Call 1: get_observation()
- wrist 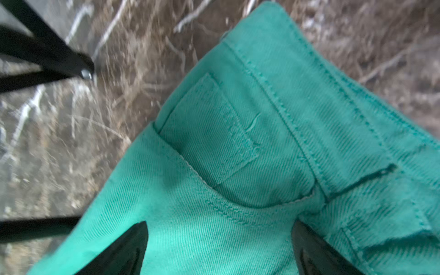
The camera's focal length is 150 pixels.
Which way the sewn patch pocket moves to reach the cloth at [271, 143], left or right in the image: right.
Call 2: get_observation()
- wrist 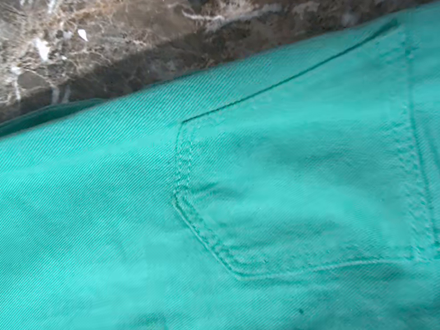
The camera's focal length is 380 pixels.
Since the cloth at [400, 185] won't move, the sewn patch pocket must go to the right in the image to meet it.
